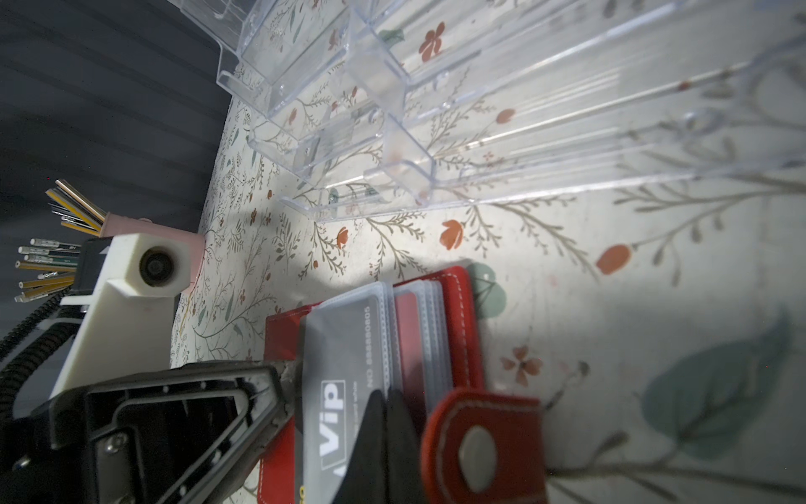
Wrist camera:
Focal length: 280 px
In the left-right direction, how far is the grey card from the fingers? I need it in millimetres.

19 mm to the left

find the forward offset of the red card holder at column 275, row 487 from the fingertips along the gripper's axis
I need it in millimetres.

roughly 8 mm

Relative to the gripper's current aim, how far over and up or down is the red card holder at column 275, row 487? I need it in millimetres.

54 mm to the left and 63 mm down

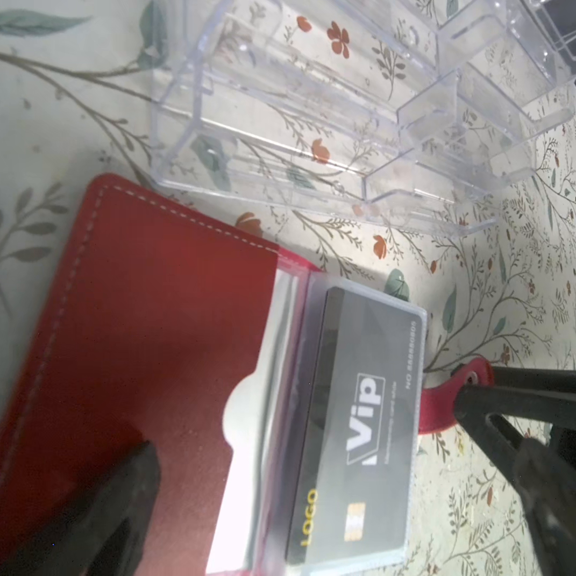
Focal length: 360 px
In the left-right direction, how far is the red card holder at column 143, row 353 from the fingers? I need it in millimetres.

53 mm to the left

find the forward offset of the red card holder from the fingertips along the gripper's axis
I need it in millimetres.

roughly 15 mm

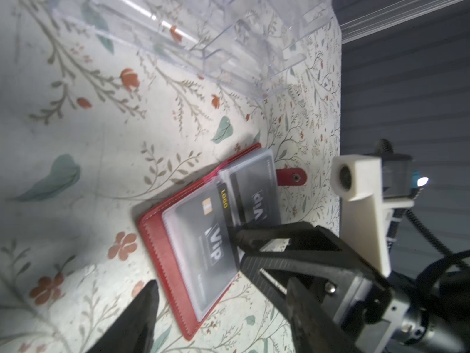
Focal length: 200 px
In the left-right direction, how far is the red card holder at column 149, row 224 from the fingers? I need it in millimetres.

45 mm to the left

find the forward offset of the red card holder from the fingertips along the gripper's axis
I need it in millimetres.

roughly 35 mm

